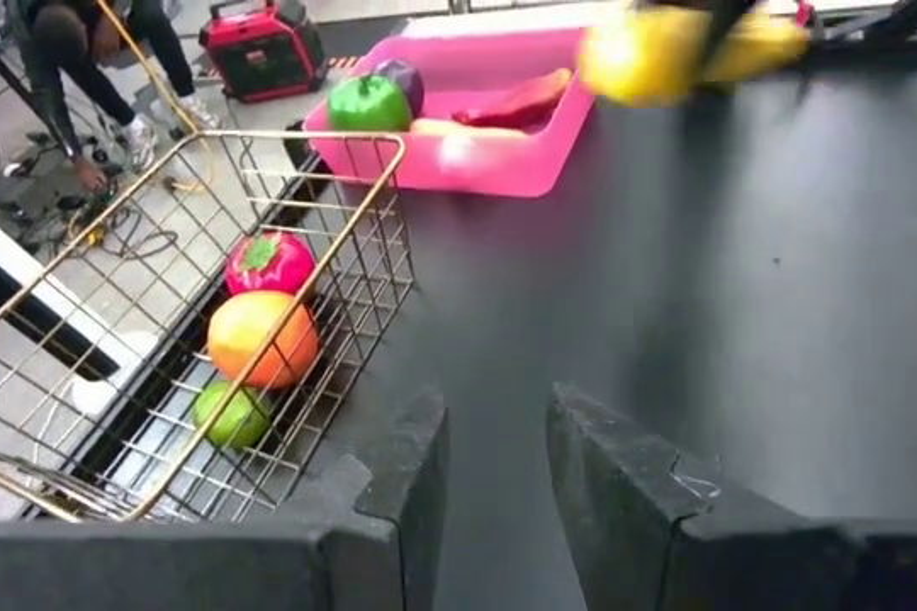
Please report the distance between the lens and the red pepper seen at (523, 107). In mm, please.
~523 mm
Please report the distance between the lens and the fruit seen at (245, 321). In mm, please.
~375 mm
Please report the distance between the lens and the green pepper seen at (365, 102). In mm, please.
~523 mm
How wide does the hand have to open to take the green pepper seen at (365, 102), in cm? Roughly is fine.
~8 cm
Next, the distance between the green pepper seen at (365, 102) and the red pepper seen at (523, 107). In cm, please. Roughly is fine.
~15 cm
